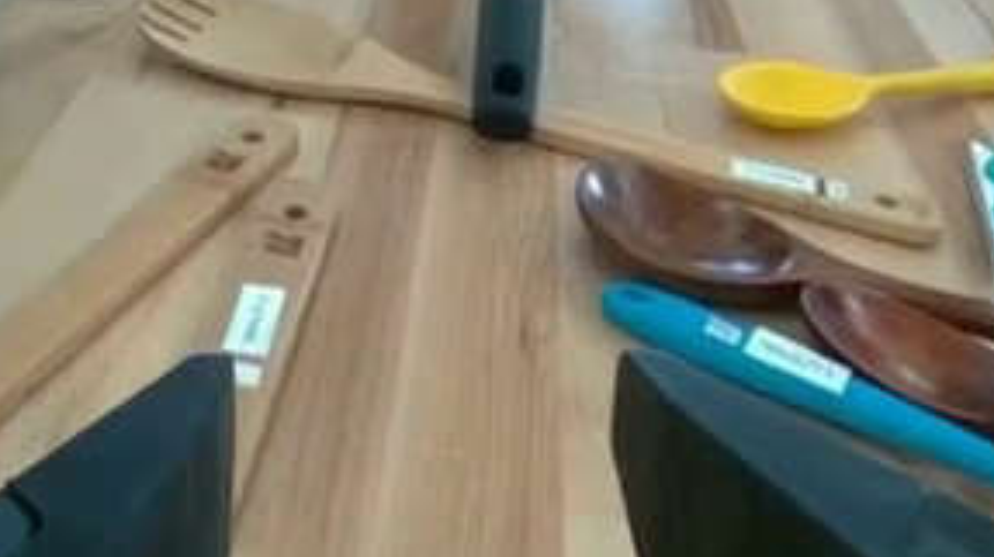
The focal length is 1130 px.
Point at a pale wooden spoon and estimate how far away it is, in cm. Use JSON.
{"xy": [244, 39], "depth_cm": 45.5}
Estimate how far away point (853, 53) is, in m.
0.51
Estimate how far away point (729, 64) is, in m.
0.49
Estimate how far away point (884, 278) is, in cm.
34.6
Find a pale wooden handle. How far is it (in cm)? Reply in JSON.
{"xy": [891, 216], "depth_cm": 39.0}
